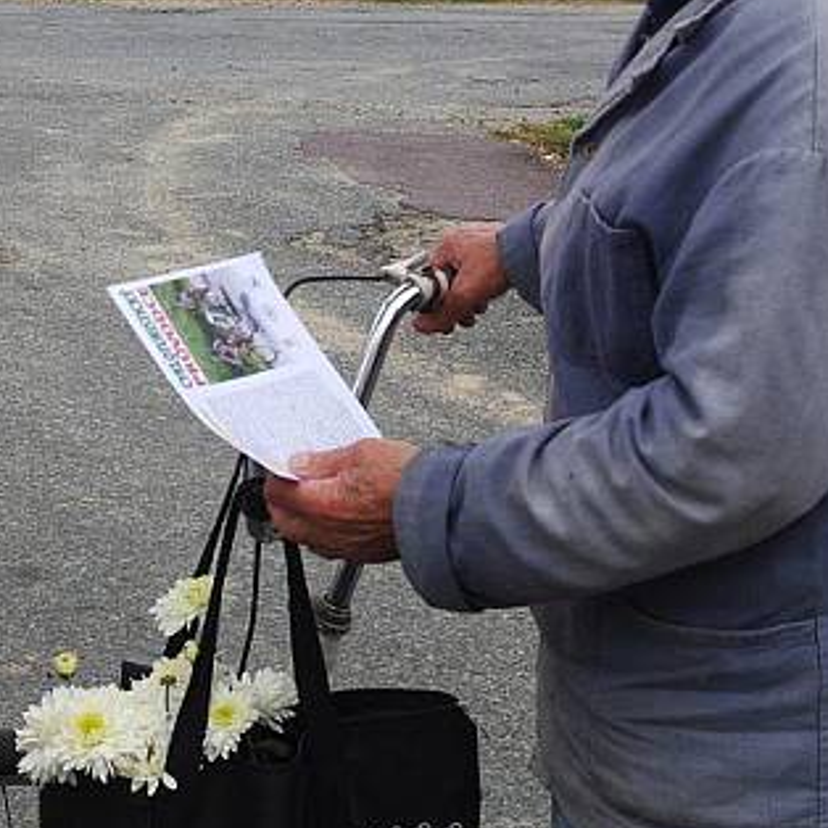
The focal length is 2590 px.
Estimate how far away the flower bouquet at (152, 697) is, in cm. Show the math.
Opposite edges: (18, 769), (292, 683)
Actual size ~ 30.8 cm
Size in pixels = sqrt((292 - 18)**2 + (769 - 683)**2) = 287 px
Distance = focal length * actual size / size in pixels = 2590 * 30.8 / 287 = 278.0 cm
